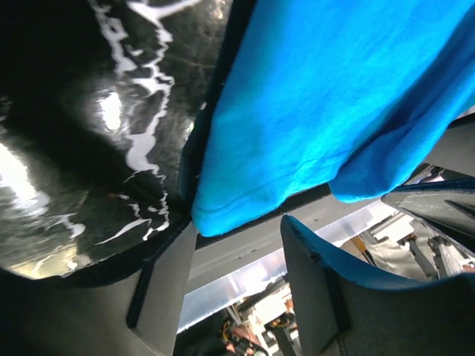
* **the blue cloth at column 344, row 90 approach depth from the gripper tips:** 1.1 cm
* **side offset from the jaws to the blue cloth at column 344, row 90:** right by 4.0 cm
